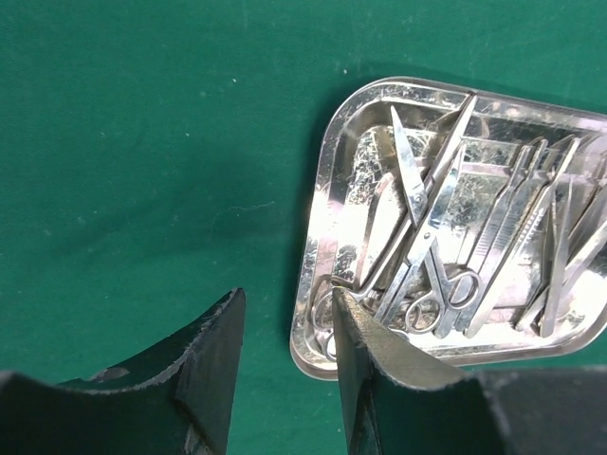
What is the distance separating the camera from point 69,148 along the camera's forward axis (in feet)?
0.464

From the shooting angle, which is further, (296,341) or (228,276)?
(296,341)

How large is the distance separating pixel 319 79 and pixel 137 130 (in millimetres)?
77

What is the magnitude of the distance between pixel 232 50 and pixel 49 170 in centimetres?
8.5

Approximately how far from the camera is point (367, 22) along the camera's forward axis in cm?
15.4

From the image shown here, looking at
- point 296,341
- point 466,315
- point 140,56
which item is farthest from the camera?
point 466,315

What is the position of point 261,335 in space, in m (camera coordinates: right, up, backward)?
(-0.026, -0.057, -0.200)

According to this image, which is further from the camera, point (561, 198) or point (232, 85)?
point (561, 198)

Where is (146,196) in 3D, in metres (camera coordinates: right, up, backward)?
(-0.069, 0.014, -0.156)

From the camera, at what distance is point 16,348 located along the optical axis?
0.542ft

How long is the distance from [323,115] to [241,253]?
0.075m

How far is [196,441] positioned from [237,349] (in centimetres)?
4.9

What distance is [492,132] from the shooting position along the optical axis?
190mm

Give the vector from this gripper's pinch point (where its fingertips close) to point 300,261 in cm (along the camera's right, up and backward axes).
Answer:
(0.3, 0.9, -4.1)

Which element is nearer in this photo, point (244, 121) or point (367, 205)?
point (244, 121)

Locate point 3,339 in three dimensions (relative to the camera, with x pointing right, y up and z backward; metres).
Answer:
(-0.136, -0.048, -0.162)

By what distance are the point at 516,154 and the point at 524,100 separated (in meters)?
0.028

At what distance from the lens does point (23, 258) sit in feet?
0.498

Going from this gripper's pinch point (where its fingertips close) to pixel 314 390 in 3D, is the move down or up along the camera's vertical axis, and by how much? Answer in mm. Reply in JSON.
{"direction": "down", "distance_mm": 74}

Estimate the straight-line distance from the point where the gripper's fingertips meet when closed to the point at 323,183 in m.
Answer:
0.055

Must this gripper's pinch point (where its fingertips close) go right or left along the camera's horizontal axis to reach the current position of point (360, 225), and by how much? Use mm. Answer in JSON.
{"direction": "right", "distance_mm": 34}

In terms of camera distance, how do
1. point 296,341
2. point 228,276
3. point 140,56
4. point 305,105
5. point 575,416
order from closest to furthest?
point 575,416 < point 140,56 < point 305,105 < point 228,276 < point 296,341

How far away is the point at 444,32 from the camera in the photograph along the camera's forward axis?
0.165 metres

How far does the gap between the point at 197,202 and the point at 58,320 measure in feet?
0.275

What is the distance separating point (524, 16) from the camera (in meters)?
0.172

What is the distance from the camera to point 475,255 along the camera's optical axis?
219 mm

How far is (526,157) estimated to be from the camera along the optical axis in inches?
7.97
